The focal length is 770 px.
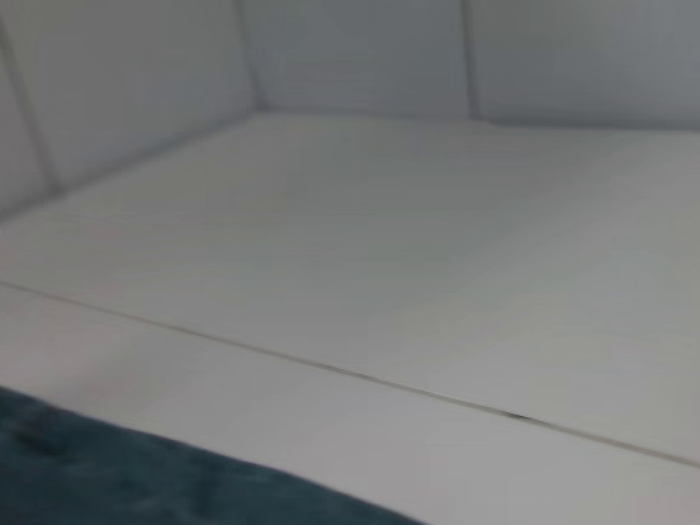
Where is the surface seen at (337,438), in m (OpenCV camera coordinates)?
(-0.007, 0.105, 0.458)

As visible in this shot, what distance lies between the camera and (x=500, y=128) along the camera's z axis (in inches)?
39.41

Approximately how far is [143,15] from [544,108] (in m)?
0.54

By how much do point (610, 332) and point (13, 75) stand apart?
74.1 centimetres

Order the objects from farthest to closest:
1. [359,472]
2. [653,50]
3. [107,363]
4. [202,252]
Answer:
[653,50], [202,252], [107,363], [359,472]

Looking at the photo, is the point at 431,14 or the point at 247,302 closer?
the point at 247,302

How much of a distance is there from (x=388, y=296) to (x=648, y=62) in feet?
1.59

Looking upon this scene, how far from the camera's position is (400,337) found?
0.55 meters

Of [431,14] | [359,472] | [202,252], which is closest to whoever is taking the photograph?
[359,472]

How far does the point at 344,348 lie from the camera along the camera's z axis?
1.811 ft

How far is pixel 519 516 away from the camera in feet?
1.24

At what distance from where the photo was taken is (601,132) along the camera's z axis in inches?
36.55

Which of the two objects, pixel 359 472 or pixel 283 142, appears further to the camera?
pixel 283 142

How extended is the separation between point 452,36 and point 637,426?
69.5cm

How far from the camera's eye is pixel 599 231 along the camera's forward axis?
0.67 metres

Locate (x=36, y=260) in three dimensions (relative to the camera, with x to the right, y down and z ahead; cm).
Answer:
(-32.1, -0.2, 80.6)

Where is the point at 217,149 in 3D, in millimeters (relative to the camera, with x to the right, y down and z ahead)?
(-188, -161, 1101)

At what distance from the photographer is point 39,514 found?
1.443 ft

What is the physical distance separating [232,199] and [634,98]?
0.49 m

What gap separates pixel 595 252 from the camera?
2.079 ft

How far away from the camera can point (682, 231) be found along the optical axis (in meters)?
0.65

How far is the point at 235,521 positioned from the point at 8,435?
0.19 metres
